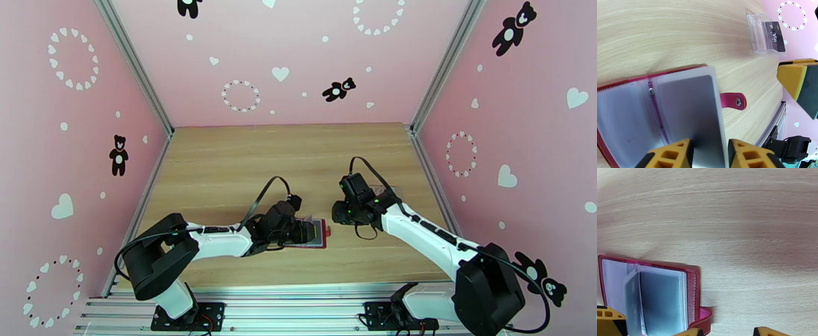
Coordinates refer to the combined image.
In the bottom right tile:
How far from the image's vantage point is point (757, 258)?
0.523 feet

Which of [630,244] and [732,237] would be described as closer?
[732,237]

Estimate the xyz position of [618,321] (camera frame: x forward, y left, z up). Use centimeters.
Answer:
(16.0, 9.7, -7.4)

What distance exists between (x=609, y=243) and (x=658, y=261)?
0.09 metres

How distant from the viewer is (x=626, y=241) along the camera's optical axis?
20.6 centimetres

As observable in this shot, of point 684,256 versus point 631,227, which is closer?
point 684,256

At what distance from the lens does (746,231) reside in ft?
0.53

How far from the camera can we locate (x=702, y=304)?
18.0 cm

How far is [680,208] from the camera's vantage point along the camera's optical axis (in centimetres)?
17.9

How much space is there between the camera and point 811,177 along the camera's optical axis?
0.14 metres

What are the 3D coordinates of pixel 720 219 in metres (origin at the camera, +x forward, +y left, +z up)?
(0.167, -0.012, 0.030)

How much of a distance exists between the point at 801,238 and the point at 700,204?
0.336 feet

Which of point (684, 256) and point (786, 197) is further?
point (684, 256)

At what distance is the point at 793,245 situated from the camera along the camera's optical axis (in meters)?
0.15

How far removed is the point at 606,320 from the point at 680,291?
90mm

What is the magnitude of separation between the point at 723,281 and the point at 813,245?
94mm

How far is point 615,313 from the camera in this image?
166mm
